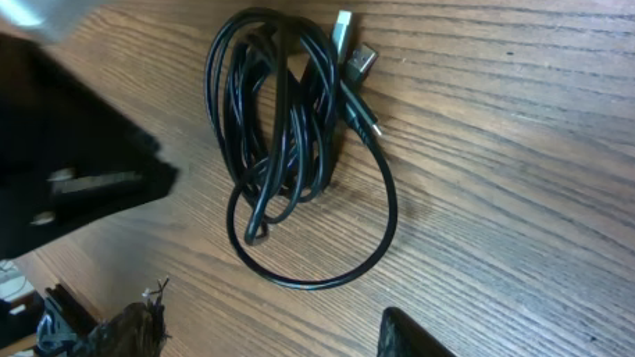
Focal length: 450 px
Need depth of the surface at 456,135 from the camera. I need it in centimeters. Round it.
23 centimeters.
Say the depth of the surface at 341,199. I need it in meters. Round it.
0.28 meters.
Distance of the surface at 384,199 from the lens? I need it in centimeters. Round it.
26 centimeters.
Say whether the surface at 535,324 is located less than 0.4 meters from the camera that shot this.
Yep.
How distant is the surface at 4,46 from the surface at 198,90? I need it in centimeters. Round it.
18 centimeters.
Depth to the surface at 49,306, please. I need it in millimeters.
547 millimeters.
